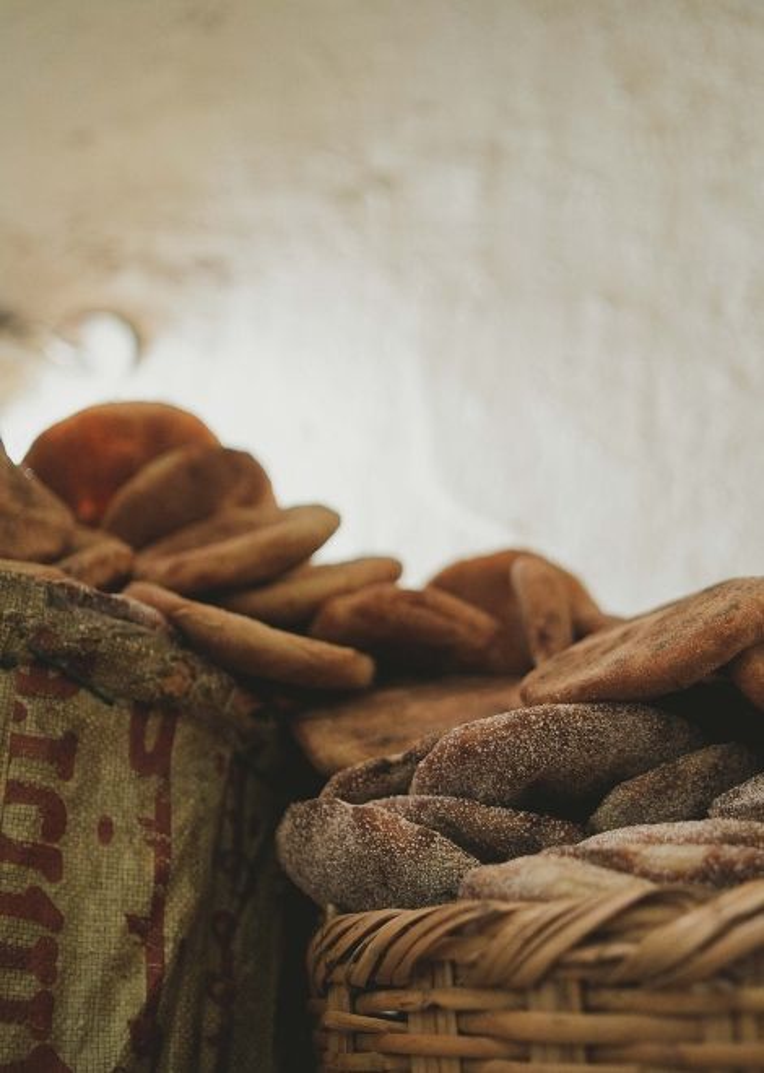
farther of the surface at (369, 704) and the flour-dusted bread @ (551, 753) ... surface at (369, 704)
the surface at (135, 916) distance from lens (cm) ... 97
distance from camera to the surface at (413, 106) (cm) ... 127
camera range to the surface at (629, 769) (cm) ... 90
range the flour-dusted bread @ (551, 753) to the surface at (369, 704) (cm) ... 23
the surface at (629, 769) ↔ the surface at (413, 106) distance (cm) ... 60
